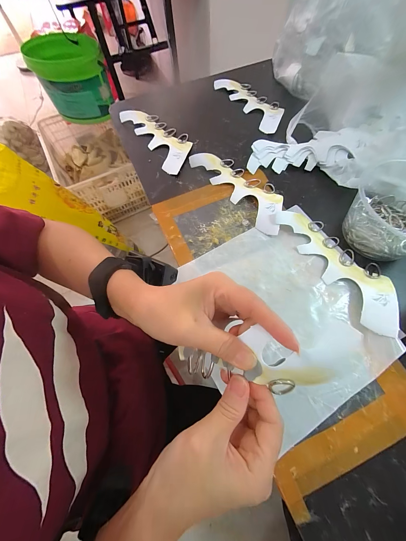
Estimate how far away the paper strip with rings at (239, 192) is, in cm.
39.3
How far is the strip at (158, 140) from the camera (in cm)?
46.3
